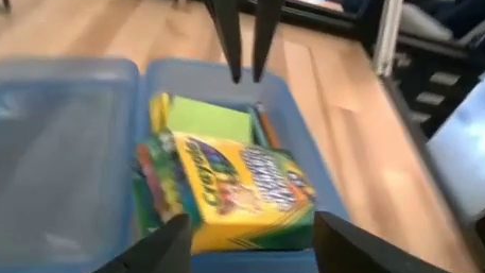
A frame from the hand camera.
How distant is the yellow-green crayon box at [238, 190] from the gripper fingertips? 85 millimeters
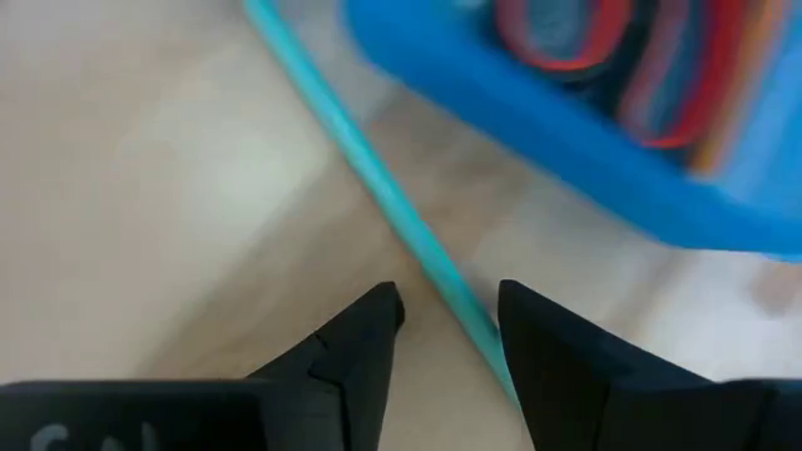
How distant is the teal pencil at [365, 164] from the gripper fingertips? 42 millimeters
